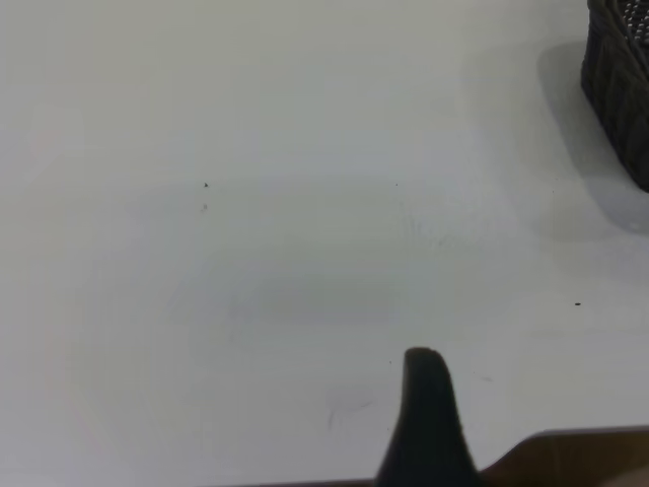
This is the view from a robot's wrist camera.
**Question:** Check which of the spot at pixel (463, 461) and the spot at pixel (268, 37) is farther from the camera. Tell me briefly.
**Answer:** The spot at pixel (268, 37) lies farther out.

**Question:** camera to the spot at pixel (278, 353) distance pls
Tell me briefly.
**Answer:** 43.0 cm or so.

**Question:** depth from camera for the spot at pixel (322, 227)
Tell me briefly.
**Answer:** Roughly 47.9 cm.

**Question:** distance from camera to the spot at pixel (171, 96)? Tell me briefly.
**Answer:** Roughly 53.4 cm.

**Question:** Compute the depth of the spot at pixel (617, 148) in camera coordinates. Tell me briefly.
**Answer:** Looks like 51.0 cm.

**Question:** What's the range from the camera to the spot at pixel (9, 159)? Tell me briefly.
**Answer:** Approximately 50.0 cm.

